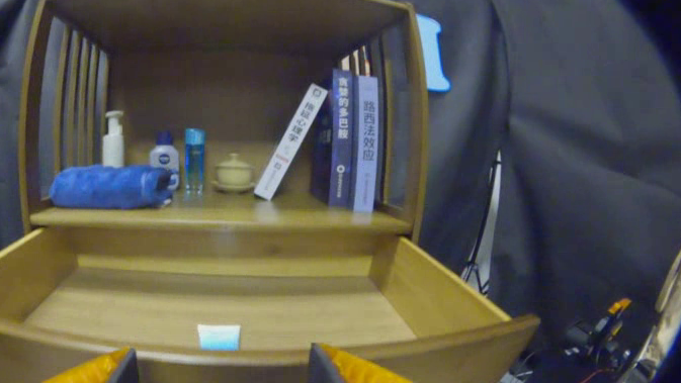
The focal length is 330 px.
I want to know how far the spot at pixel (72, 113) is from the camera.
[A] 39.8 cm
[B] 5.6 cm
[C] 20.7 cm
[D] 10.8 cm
A
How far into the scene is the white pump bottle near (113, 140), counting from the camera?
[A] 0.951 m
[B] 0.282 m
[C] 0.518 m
C
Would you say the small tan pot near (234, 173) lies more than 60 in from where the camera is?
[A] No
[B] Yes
A
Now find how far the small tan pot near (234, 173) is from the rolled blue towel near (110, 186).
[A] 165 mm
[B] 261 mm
B
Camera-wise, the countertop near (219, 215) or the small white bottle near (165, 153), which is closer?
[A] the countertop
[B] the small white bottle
A
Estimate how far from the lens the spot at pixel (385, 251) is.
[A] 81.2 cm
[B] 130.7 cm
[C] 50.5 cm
C
